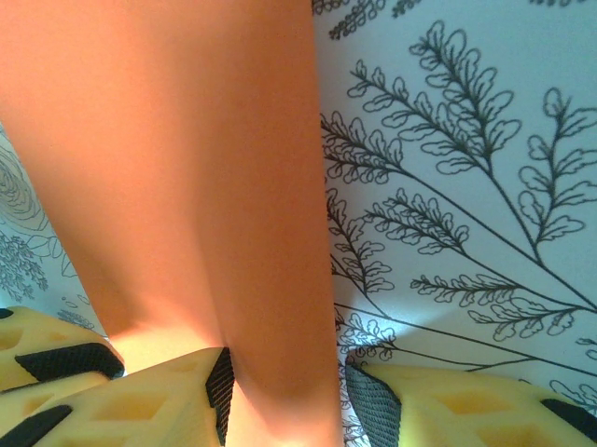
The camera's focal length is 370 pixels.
Query: Distance of the surface at (282, 420) from the lens?
[A] 14.4 cm
[B] 10.0 cm
Result: B
Query: is the surface at (423, 355) further away than 3.5 cm from cam
[A] No
[B] Yes
Result: B
Query: How far does the surface at (164, 390) sit from the surface at (223, 358)?
[A] 3.5 cm
[B] 1.8 cm
Result: B
Query: How far is the surface at (210, 196) from me, looking through this camera?
[A] 4.8 cm
[B] 2.1 cm
[C] 3.2 cm
[D] 7.3 cm
Result: D
Query: Work out how far the surface at (223, 358) is from the camera's viewpoint.
[A] 8.5 cm
[B] 31.9 cm
[C] 16.5 cm
Result: A
Query: For this image, determine the depth of the surface at (164, 390).
[A] 6.9 cm
[B] 43.2 cm
[C] 23.4 cm
[D] 12.7 cm
Result: A
